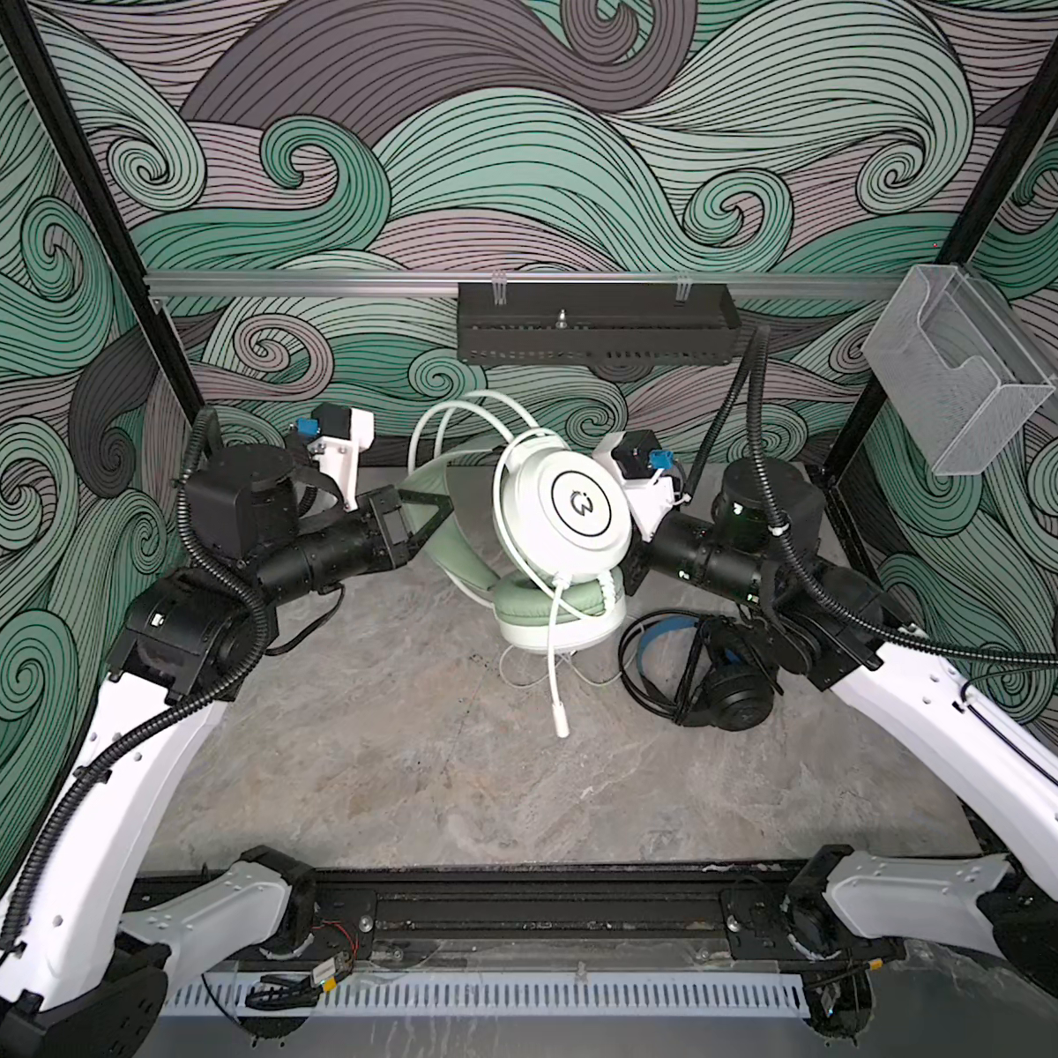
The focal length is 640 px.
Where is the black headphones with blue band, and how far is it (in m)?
(715, 693), 0.867 m
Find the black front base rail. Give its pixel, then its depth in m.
(693, 912), 0.767 m
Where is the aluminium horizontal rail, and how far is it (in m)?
(160, 286), 0.972 m
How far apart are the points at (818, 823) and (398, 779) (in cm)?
55.2
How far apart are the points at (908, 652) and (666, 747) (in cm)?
50.9
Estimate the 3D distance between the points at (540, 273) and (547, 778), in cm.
73.6
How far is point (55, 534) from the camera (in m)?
0.818
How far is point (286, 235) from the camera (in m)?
0.948
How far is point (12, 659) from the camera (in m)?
0.746
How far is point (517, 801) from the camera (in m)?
0.844
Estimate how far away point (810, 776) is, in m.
0.868
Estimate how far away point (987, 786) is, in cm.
41.7
